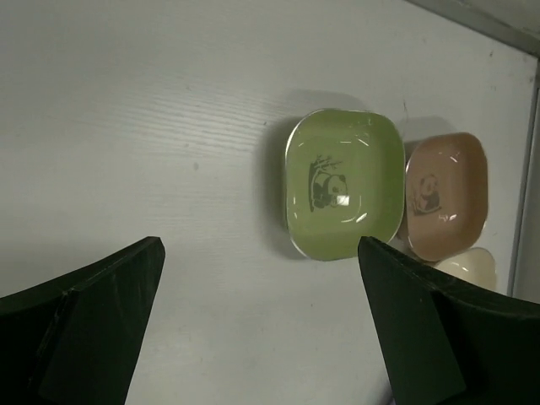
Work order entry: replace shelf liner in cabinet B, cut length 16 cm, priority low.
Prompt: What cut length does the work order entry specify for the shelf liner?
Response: 16 cm

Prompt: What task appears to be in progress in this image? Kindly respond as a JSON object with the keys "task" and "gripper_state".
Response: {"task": "approaching small dishes, possibly to pick one up", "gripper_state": "open"}

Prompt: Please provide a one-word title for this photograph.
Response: Dishes

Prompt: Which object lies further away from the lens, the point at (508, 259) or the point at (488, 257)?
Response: The point at (508, 259)

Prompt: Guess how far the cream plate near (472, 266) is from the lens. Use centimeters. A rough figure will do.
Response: Approx. 44 cm

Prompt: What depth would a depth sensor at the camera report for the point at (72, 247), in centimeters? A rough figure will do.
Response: Approx. 25 cm

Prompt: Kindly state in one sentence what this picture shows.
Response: The picture shows an open black gripper above a pale surface on which a green dish and a brown dish, each decorated with a panda, rest beside a partly hidden cream dish.

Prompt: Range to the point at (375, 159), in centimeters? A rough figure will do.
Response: Approx. 36 cm

